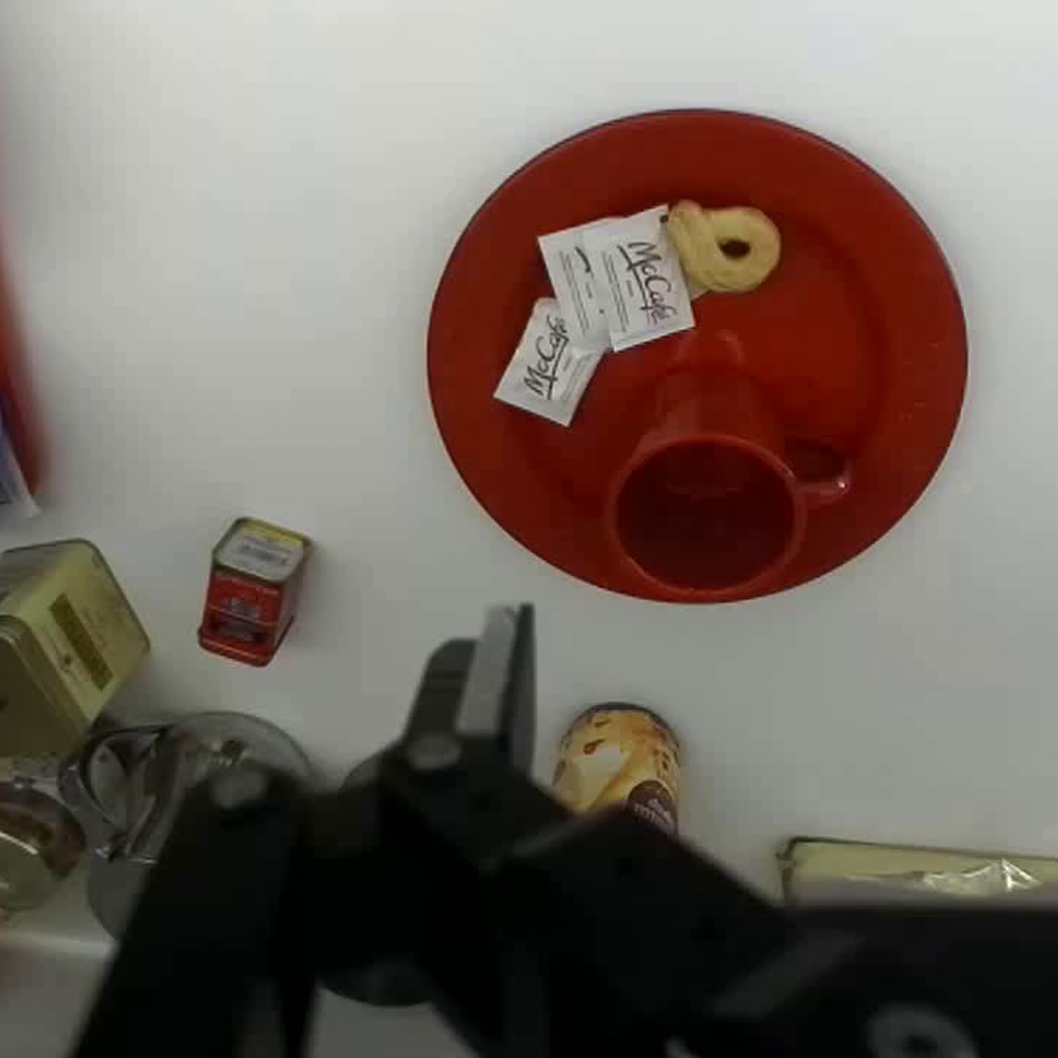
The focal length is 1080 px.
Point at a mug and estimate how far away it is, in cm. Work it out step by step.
Location: (709, 501)
Edge pixels: (641, 576), (773, 411)
Apparent size = sqrt((773 - 641)**2 + (576 - 411)**2) = 211 px
Actual size ~ 9.6 cm
Depth = focal length * actual size / apparent size = 1080 * 9.6 / 211 = 49.1 cm
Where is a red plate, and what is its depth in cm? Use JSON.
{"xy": [914, 353], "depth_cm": 48.6}
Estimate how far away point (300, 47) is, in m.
0.46
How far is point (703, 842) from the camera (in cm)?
69.8
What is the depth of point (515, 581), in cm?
59.5
